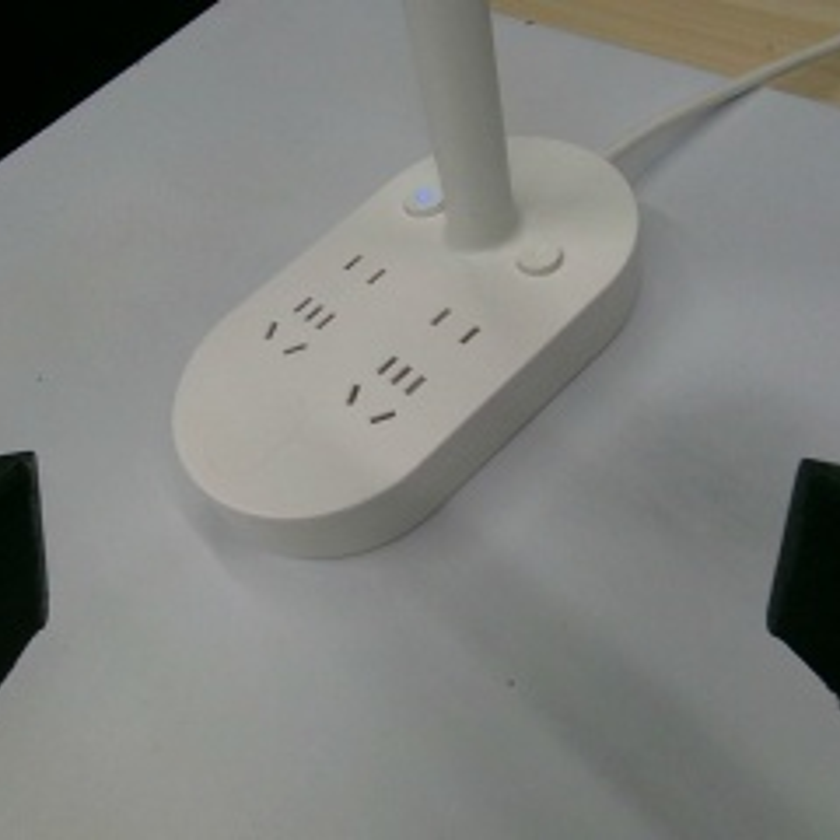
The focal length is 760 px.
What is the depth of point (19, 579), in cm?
8.5
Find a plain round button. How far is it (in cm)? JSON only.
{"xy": [540, 264], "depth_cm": 24.2}
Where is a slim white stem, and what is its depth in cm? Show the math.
Location: (460, 106)
Opposite edges: (428, 126), (501, 117)
Span in pixels = √((501 - 428)² + (126 - 117)²) = 74 px
True span ≈ 2.1 cm
Depth = focal length × true span / span in pixels = 760 × 2.1 / 74 = 21.6 cm
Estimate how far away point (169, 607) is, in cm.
25.0
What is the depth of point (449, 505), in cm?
24.1
